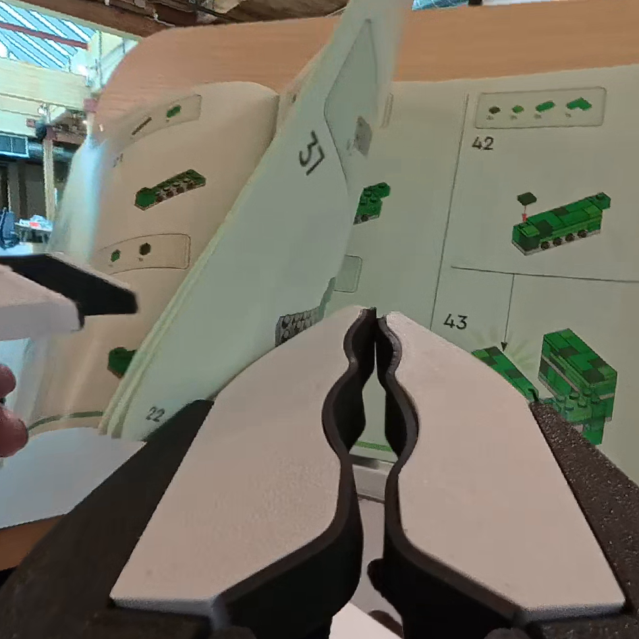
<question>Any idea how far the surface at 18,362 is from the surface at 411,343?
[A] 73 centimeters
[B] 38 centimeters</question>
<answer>A</answer>
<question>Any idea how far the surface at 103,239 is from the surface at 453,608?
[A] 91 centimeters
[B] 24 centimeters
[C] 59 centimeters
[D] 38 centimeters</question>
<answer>B</answer>
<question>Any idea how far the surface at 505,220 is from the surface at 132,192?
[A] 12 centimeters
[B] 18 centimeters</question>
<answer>B</answer>
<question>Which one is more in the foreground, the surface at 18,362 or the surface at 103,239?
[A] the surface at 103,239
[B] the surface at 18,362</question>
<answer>A</answer>
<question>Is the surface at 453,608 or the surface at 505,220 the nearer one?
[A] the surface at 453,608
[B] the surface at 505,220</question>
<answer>A</answer>
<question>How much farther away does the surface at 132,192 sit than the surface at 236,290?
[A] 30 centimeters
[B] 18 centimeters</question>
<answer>B</answer>
